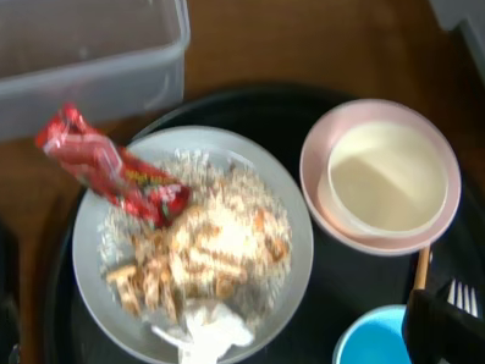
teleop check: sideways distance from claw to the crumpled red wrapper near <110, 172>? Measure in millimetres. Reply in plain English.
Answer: The lateral move that lines the hand up with the crumpled red wrapper near <110, 172> is 61 millimetres to the left.
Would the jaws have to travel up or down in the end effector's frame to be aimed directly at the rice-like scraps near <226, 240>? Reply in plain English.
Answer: For pointing at the rice-like scraps near <226, 240>, the required vertical shift in the gripper frame is down.
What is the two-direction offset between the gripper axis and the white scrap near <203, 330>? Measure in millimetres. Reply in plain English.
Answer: The sideways and vertical offset from the gripper's axis to the white scrap near <203, 330> is 8 millimetres to the left and 165 millimetres down.
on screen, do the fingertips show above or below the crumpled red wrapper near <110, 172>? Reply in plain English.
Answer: In the image, the fingertips are below the crumpled red wrapper near <110, 172>.
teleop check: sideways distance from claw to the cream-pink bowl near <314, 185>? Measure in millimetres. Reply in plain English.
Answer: The lateral move that lines the hand up with the cream-pink bowl near <314, 185> is 76 millimetres to the right.
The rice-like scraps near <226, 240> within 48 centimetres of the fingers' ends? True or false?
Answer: True
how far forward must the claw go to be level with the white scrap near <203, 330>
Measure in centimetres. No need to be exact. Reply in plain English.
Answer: Along the gripper's pointing direction, the white scrap near <203, 330> lies ahead of the fingertips by 14 centimetres.
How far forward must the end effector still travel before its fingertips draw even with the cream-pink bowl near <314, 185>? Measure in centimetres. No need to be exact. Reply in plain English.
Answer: Measured along the approach axis, the fingertips are short of the cream-pink bowl near <314, 185> by 20 centimetres.
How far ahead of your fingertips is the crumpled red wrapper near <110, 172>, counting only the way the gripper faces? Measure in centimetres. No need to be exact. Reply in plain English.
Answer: The remaining forward travel before the fingers are even with the crumpled red wrapper near <110, 172> is 14 centimetres.
